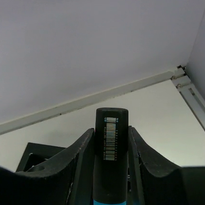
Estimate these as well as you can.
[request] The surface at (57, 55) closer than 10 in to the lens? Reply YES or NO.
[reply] NO.
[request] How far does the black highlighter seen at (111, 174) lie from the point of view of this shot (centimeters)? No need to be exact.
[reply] 13
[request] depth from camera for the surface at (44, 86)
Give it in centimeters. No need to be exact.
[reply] 43
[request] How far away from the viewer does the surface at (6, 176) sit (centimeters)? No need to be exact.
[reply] 4
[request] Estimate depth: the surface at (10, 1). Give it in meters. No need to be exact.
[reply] 0.28
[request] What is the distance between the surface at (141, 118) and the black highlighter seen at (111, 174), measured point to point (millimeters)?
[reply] 299
